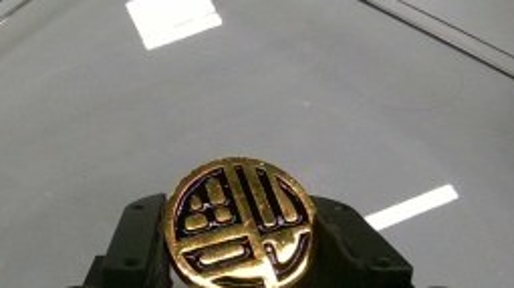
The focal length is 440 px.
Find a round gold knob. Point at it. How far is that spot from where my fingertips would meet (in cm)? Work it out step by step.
Where the fingertips would meet: at (235, 236), depth ≈ 11.4 cm
Round gold knob: at (240, 212), depth ≈ 8.3 cm
Ahead = object depth - fingertip depth = 8.3 - 11.4 = -3.1 cm
Right of the fingertips ≈ -0.1 cm
Down from the fingertips ≈ -0.7 cm
Distance = √(ahead² + right² + down²) = √((-3.1)² + (-0.1)² + (-0.7)²) = 3.2 cm
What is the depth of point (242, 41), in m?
0.18
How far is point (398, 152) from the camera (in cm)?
16.7
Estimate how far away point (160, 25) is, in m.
0.18
